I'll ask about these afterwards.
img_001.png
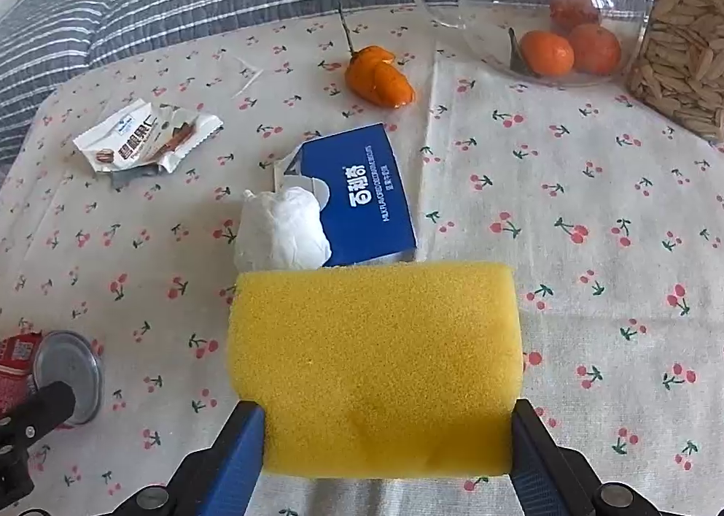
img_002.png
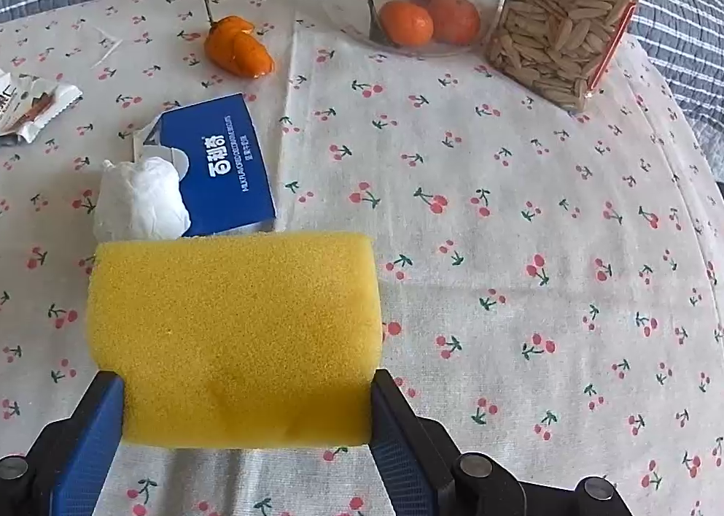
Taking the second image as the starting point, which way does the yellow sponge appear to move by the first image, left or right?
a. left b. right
b
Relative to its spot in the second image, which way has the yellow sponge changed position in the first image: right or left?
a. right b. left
a
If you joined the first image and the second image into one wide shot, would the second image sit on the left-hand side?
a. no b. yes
a
